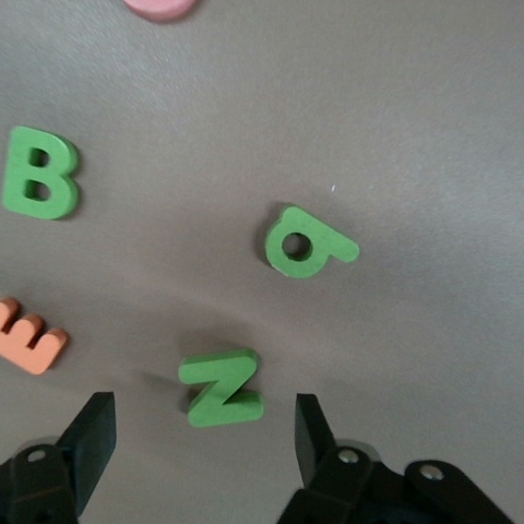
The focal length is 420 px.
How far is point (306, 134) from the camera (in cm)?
15.4
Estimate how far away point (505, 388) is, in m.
0.180
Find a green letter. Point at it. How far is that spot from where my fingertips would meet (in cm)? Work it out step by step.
Where the fingertips would meet: at (204, 426), depth ~ 16.4 cm
Green letter: at (32, 144), depth ~ 14.8 cm
Forward = object depth - fingertip depth = 14.8 - 16.4 = -1.6 cm
Right of the fingertips ~ -5.9 cm
Down from the fingertips ~ -10.5 cm
Total distance = sqrt(forward**2 + right**2 + down**2) = sqrt((-1.6)**2 + (-5.9)**2 + (-10.5)**2) = 12.1 cm
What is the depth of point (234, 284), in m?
0.168
